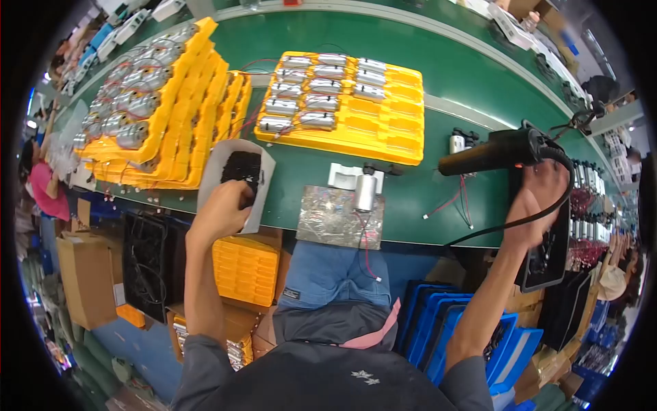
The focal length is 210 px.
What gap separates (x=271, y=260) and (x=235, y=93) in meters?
0.628

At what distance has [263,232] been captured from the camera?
885 millimetres

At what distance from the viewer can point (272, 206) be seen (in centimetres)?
37.7

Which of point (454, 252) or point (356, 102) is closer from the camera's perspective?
point (356, 102)

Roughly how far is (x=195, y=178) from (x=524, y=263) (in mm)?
642

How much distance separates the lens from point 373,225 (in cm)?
37.0

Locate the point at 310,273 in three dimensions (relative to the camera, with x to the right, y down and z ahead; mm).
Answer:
(-55, 152, 454)

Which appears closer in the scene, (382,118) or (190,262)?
(190,262)

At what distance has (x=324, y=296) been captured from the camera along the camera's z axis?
43.4 centimetres

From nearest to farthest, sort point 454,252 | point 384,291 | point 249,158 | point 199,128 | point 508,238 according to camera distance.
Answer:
point 508,238 < point 199,128 < point 249,158 < point 384,291 < point 454,252

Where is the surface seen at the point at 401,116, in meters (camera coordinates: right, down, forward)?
(0.132, -0.178, 0.380)

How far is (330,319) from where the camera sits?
1.350 ft

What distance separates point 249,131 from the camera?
37.1 cm

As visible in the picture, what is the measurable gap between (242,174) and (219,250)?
0.535 meters

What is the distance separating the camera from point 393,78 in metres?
0.403

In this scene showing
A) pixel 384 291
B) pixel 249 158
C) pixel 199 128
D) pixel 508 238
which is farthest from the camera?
pixel 384 291

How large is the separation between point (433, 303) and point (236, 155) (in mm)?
885

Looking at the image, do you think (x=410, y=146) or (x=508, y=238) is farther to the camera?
(x=410, y=146)

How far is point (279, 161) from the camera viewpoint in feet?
1.249

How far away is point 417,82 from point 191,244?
0.530m

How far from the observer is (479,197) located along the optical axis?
0.411 meters

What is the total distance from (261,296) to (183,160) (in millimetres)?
686

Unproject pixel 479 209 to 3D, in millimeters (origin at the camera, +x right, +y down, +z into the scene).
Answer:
(348, 10, 422)
